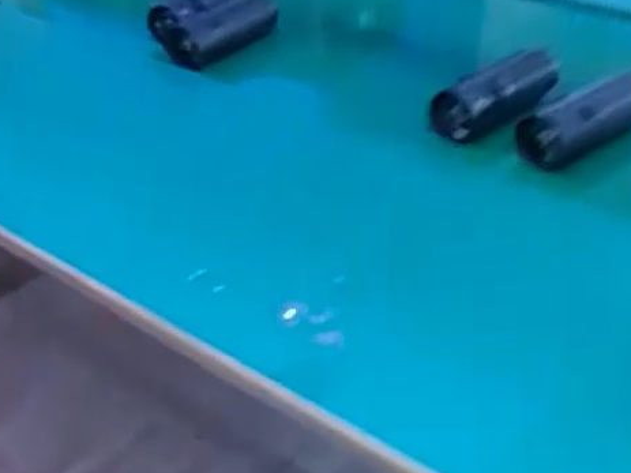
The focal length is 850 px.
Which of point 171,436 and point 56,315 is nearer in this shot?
point 171,436

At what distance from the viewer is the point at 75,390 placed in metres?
1.52

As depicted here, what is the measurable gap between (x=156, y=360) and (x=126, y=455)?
0.576 feet

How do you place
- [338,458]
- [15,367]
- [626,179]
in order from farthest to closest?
1. [15,367]
2. [338,458]
3. [626,179]

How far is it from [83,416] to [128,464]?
0.13 m

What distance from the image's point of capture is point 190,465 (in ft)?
4.70

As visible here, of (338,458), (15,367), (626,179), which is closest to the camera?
(626,179)

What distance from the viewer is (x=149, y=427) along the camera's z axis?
57.87 inches

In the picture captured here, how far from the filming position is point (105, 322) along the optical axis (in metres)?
1.55

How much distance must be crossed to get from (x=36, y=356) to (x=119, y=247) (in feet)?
1.16

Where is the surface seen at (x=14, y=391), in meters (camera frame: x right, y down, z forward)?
(-0.567, 0.292, 1.549)

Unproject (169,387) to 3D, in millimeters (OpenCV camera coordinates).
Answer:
(-262, 271, 1496)

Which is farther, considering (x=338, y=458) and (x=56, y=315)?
(x=56, y=315)

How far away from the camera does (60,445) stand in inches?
57.96

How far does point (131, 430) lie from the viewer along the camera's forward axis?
1475mm

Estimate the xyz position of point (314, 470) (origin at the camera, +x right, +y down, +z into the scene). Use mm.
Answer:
(-3, 385, 1384)

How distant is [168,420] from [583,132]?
90.9cm

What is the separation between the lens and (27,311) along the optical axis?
5.406ft

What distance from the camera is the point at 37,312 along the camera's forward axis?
163.6cm

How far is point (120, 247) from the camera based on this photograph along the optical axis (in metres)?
1.39

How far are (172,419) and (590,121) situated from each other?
916 mm

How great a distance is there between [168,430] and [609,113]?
36.27 inches
